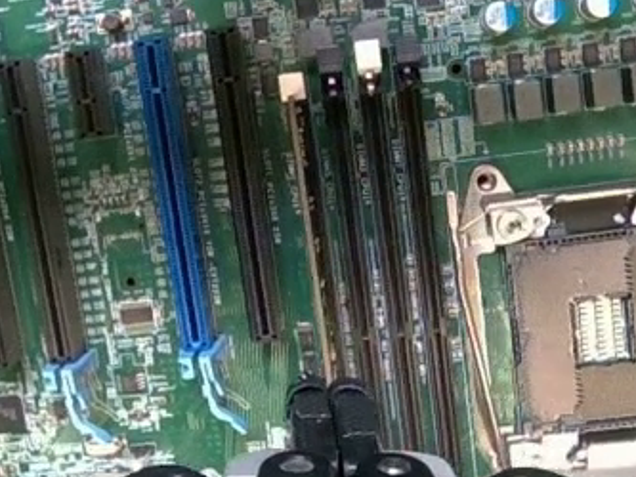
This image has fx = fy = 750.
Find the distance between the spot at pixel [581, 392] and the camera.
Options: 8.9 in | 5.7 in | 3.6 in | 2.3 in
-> 8.9 in
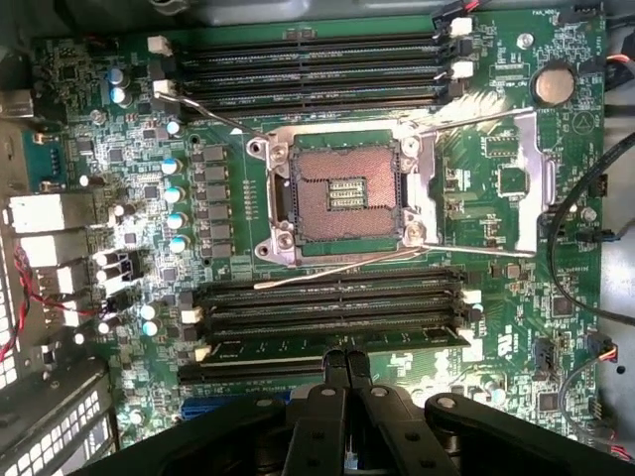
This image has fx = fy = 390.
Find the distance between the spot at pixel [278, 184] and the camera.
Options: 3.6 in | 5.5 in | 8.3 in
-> 8.3 in
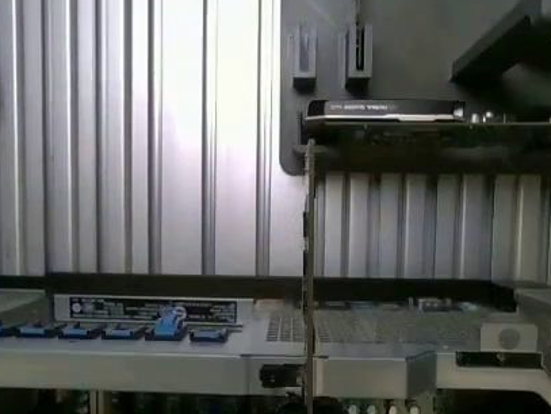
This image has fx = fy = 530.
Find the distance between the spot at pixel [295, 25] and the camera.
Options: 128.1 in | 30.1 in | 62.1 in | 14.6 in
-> 14.6 in
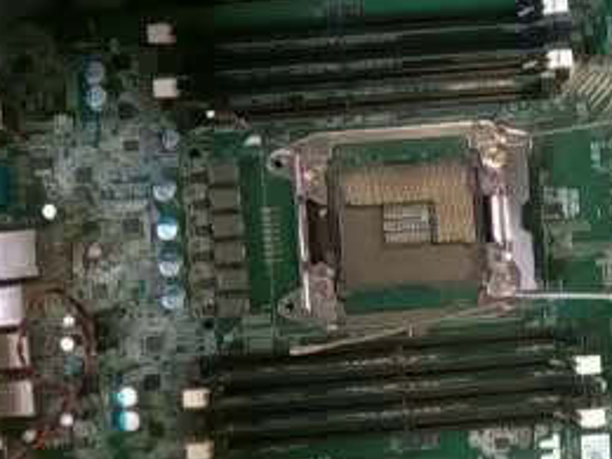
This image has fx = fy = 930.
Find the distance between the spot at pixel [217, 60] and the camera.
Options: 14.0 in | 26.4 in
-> 14.0 in
